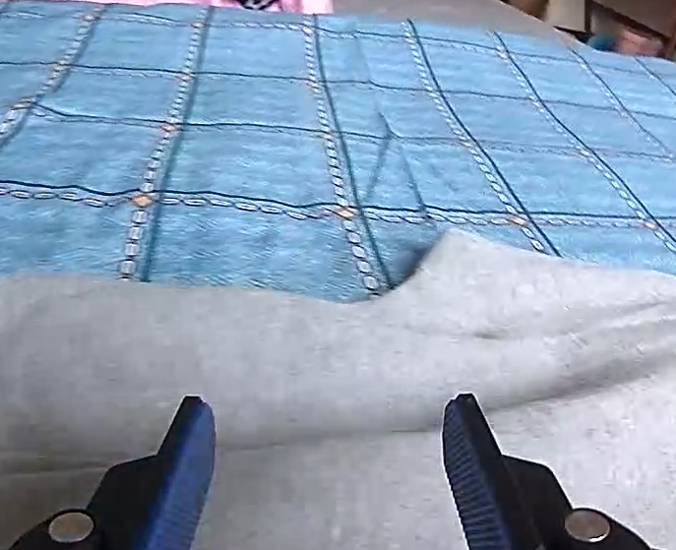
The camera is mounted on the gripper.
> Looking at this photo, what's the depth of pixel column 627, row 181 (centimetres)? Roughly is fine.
Approximately 52 cm.
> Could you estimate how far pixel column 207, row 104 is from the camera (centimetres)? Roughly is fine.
That's 52 cm.
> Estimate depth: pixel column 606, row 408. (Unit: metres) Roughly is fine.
Depth: 0.23 m.
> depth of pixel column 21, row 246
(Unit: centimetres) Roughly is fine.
30 cm.
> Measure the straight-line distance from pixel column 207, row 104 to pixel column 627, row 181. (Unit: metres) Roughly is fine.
roughly 0.39 m
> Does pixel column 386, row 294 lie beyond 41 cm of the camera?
No.
